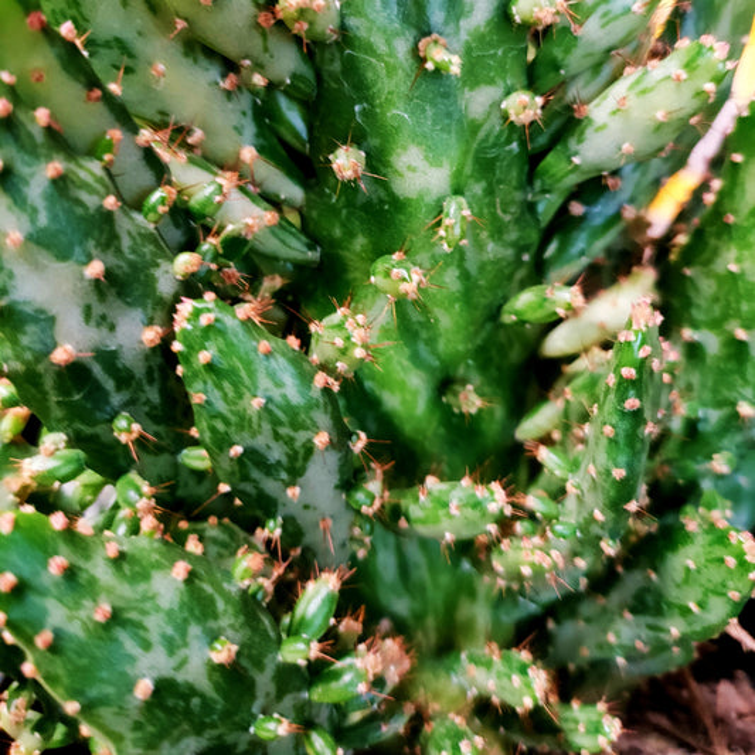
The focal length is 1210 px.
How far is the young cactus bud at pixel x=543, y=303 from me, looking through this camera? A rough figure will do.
24 centimeters.
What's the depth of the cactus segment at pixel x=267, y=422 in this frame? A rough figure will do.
22 centimeters.
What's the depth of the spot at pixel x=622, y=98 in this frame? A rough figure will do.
23 centimeters.
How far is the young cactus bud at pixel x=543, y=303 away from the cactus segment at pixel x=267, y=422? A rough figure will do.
6 centimeters.
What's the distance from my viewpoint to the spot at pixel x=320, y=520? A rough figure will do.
23 centimeters.
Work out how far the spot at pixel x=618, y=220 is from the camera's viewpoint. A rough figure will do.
26 centimeters.
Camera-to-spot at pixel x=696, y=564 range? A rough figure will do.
25 centimeters.
